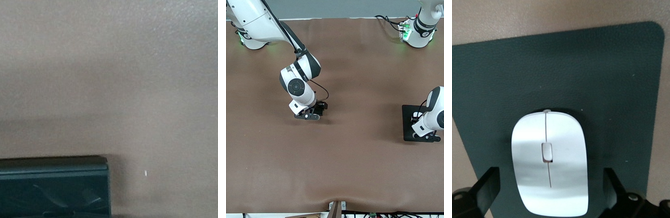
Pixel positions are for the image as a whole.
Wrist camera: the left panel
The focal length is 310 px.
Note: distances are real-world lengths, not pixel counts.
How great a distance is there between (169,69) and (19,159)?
80mm

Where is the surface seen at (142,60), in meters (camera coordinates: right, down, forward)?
(0.014, -0.021, 0.142)

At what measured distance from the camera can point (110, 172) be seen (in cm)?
15.1

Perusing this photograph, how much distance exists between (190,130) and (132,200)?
4.4cm

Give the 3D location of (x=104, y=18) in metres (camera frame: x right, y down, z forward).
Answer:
(-0.002, -0.038, 0.137)

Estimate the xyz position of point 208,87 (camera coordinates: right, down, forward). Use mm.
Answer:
(43, -9, 146)

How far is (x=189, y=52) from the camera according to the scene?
14.2cm

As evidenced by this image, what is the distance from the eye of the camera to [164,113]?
147mm

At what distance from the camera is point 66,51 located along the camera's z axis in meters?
0.138

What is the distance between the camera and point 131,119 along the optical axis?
14.7 centimetres

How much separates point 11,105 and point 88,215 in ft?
0.199

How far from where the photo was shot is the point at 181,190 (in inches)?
6.12

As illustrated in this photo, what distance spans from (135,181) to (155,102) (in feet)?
0.128

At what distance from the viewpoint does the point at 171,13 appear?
5.45 inches

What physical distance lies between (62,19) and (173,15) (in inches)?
1.87

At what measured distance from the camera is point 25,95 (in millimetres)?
141

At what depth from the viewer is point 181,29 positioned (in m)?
0.140

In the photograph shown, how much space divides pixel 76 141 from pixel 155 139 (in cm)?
3.7
